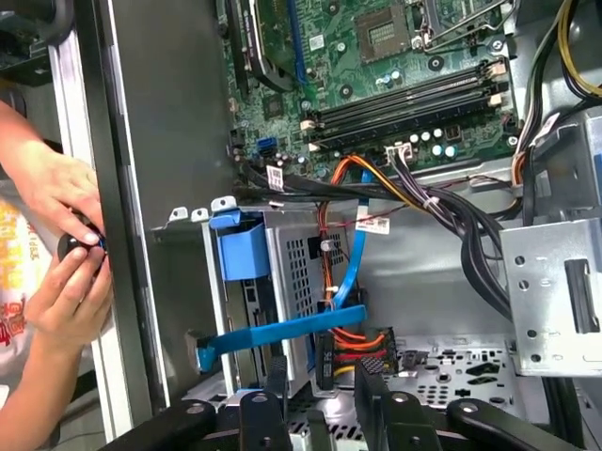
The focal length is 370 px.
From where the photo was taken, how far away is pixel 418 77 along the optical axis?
29.9 centimetres

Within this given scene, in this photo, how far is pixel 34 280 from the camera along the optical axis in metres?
0.659

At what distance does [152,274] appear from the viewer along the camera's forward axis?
0.232 metres

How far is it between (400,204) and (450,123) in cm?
7.8

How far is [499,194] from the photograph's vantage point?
0.288m

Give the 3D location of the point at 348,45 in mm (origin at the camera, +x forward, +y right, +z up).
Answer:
(322, 43, 160)

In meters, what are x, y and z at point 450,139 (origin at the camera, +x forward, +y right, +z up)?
(0.285, 0.116, 0.069)

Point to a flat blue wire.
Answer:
[283,329]

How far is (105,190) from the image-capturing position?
0.231m

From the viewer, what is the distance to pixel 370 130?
290mm

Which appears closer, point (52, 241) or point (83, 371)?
point (52, 241)

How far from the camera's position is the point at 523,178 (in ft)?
0.710

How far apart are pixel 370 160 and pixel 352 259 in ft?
0.247

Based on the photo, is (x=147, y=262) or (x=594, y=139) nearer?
(x=594, y=139)

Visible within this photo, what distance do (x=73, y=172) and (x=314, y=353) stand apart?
391 mm

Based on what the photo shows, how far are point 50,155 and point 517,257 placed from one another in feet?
1.776

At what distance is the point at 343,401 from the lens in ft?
0.758

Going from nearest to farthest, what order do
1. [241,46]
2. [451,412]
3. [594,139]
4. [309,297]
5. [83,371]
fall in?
[451,412], [594,139], [309,297], [241,46], [83,371]
